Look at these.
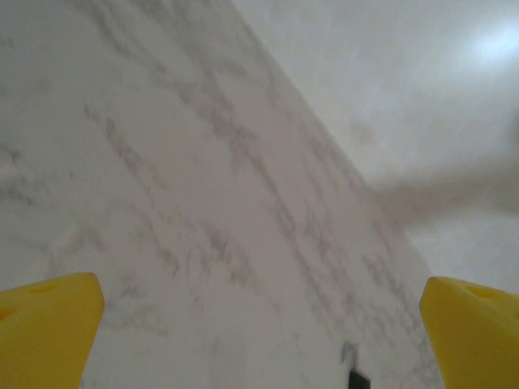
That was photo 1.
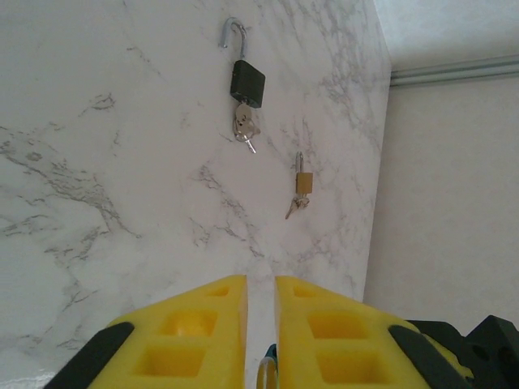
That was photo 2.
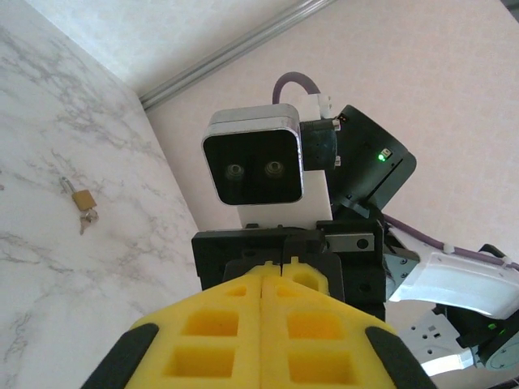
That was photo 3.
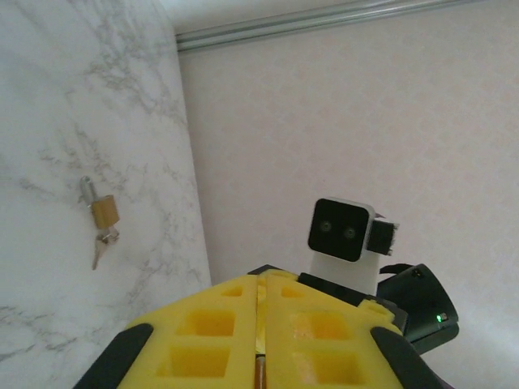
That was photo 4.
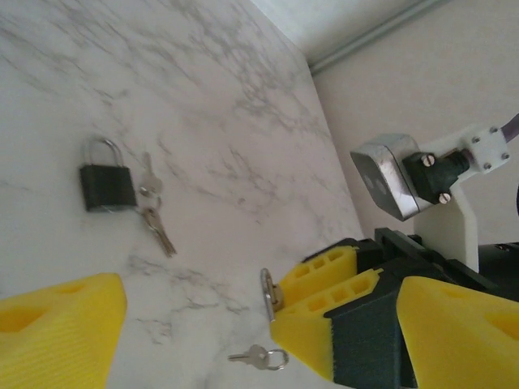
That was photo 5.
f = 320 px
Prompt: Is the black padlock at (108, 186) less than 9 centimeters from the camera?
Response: No.

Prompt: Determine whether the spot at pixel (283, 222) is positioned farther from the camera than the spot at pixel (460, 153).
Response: Yes.

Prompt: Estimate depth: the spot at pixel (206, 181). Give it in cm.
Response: Around 29.5 centimeters.

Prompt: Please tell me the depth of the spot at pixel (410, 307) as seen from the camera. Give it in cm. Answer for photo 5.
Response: Around 8.7 centimeters.

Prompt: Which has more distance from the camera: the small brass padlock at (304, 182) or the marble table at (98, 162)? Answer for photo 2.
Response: The small brass padlock.

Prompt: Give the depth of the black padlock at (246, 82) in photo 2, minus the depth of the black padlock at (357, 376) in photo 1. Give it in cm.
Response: -13.1 centimeters.

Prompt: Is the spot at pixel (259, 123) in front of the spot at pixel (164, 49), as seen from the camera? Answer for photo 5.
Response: No.

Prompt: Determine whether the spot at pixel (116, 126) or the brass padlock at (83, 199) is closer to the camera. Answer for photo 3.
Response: The brass padlock at (83, 199).

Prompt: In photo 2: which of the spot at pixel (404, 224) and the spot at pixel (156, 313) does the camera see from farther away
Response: The spot at pixel (404, 224).

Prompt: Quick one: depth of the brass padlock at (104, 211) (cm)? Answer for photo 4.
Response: Around 27.5 centimeters.

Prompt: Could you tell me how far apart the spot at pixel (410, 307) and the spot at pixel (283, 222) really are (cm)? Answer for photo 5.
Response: Around 30.5 centimeters.

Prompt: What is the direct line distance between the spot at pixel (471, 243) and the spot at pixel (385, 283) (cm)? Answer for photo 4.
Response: Around 54.9 centimeters.

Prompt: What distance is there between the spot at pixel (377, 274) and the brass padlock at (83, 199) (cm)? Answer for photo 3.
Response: Around 37.0 centimeters.

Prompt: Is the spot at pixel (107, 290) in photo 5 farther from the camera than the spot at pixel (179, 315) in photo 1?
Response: No.

